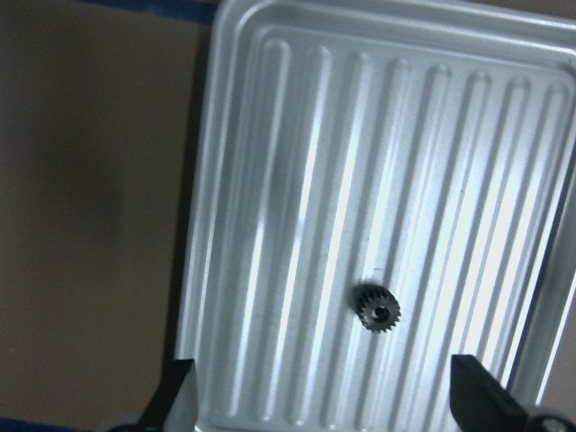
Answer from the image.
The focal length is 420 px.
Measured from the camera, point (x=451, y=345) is 9 in away.
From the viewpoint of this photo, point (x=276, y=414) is 10 in away.
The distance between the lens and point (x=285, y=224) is 9 in.
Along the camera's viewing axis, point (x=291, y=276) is 9 in out.
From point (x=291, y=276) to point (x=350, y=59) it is 5 in.
